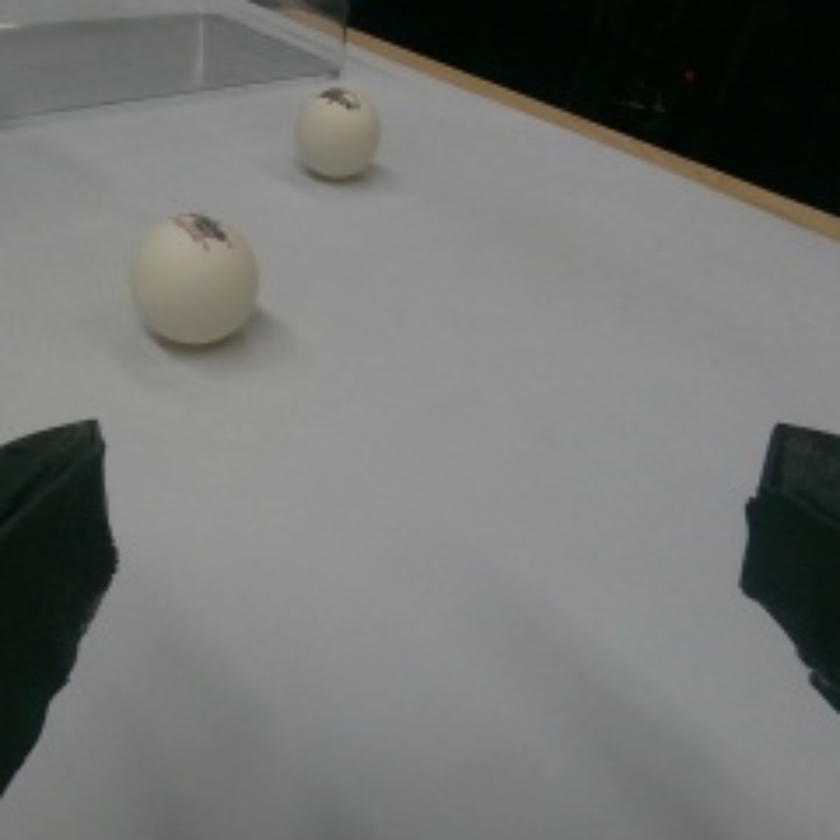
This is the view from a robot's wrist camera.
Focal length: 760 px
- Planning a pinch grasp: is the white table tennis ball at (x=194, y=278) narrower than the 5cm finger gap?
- yep
